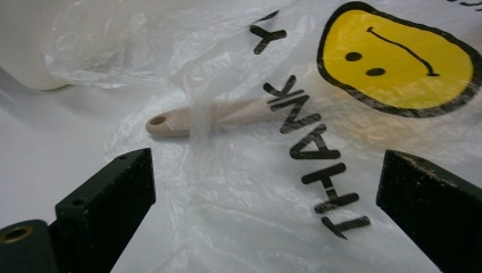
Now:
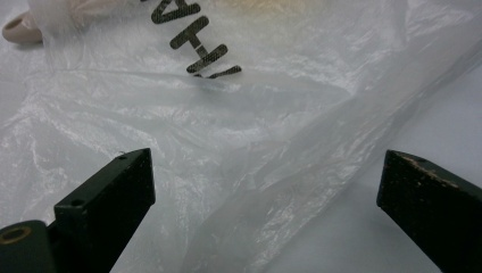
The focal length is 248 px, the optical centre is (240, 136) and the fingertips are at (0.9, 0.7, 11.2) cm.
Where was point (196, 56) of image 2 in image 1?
[324, 195]
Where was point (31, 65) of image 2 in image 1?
[163, 158]
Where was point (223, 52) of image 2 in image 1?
[353, 199]
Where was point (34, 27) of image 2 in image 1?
[176, 129]
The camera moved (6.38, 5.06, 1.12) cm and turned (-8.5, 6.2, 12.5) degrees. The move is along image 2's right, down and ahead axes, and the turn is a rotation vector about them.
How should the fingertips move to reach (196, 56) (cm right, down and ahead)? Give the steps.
Same point in image 1: (324, 195)
Lens distortion: small
Corrected for the turn = (324, 195) rotated by (8.5, -6.2, -12.5) degrees = (300, 141)
Shift in x = 300 − 196 = 104 px
Pixels from centre = 300 − 240 = 60 px
Depth = (focal length × move right − pixels from centre × move ahead) / shift = (248 × 6.38 − 60 × 1.12) / 104 = (1582.24 − 67.2) / 104 = 1515.04 / 104 = 14.6 cm
Right of the camera = (x − centre x) × depth / focal length = (196 − 240) × 14.6 / 248 = -2.6 cm
Down from the camera = (y − centre y) × depth / focal length = (56 − 136) × 14.6 / 248 = -4.7 cm
From the fingertips = (right, down, depth) − fingertips = (-2.6, -4.7, 14.6) − (0.9, 0.7, 11.2) = (-3.5, -5.4, 3.4) cm
Between the fingers? no
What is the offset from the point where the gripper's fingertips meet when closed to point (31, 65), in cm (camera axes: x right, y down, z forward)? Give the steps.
Same point in image 1: (163, 158)
Lens distortion: small
Corrected for the turn = (163, 158) rotated by (8.5, -6.2, -12.5) degrees = (136, 141)
Shift in x = 136 − 31 = 105 px
Pixels from centre = 136 − 240 = -104 px
Depth = (focal length × move right − pixels from centre × move ahead) / shift = (248 × 6.38 − (-104) × 1.12) / 105 = (1582.24 − (-116.48)) / 105 = 1698.72 / 105 = 16.2 cm
Right of the camera ≈ -13.8 cm
Down from the camera ≈ -4.7 cm
From the fingertips = (right, down, depth) − fingertips = (-13.8, -4.7, 16.2) − (0.9, 0.7, 11.2) = (-14.7, -5.4, 5.0) cm
Between the fingers? no
